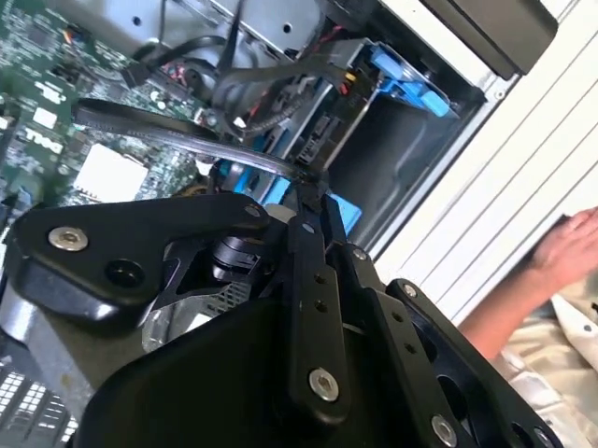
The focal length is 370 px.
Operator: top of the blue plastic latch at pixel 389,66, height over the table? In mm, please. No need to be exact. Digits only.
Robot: 154
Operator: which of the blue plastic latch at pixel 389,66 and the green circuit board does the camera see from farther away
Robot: green circuit board
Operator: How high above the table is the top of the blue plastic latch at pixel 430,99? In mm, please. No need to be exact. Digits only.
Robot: 157
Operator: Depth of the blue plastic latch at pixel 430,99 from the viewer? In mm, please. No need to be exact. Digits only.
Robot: 186
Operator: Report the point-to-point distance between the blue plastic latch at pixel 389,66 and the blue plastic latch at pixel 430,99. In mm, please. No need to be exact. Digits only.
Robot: 28
